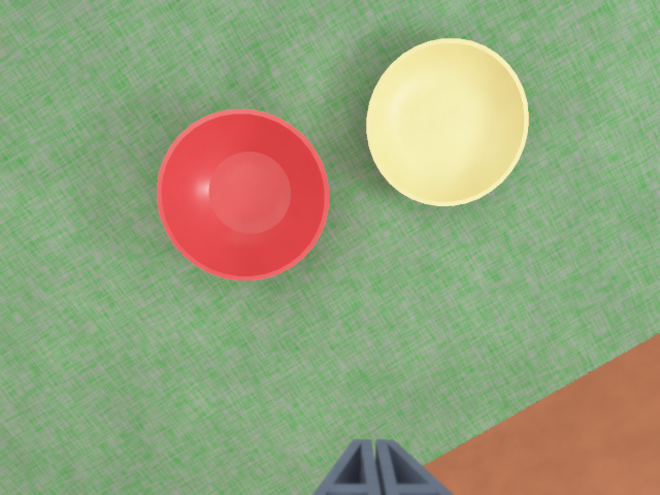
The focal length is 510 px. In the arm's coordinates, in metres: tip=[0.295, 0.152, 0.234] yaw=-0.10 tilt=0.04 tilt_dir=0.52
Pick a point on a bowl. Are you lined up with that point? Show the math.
Bowl: at (242, 194)
Going straight down, the gripper lands at: (329, 248)
Error right in the image: about -0.063 m
Error up in the image: about 0.042 m
Image right, in the arm's axes = (cos(yaw), sin(yaw)) = (cos(-0.10), sin(-0.10)) = (0.995, -0.100)
Image up, in the arm's axes = (-sin(yaw), cos(yaw)) = (0.100, 0.995)
Move = error right * image right + error up * image up = -0.063 * (0.995, -0.100) + 0.042 * (0.100, 0.995) = (-0.058, 0.048) m
Goal = tip + move = (0.295, 0.152) + (-0.058, 0.048) = (0.237, 0.200) m
Length of the move = sqrt((-0.058)^2 + 0.048^2) = 0.075 m
Lined up (within 0.02 m)? 0.075 >= 0.02, so no
